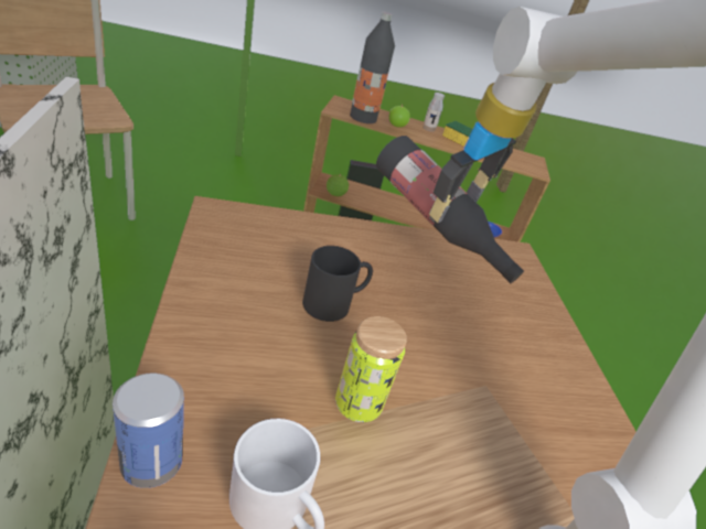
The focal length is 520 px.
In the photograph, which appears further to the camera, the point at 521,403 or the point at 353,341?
the point at 521,403

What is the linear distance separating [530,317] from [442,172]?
39.8 centimetres

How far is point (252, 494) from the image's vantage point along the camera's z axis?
0.523 metres

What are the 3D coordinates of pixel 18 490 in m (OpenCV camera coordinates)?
(-0.544, 0.369, 0.873)

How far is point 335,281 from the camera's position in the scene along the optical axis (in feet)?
2.607

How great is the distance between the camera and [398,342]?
636 millimetres

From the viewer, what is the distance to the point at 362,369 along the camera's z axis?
0.641 m

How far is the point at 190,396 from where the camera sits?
2.253ft

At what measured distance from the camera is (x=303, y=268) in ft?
3.093

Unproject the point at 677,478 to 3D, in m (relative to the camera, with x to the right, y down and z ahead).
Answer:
(0.276, 0.183, 0.426)

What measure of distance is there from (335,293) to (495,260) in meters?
0.252

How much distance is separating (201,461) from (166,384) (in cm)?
12.9

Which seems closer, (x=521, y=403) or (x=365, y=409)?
(x=365, y=409)

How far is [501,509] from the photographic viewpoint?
643mm

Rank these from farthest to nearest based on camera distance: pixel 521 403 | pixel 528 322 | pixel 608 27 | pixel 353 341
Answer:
pixel 528 322 > pixel 521 403 > pixel 353 341 > pixel 608 27

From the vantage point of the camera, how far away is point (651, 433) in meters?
0.434

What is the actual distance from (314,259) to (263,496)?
0.402 metres
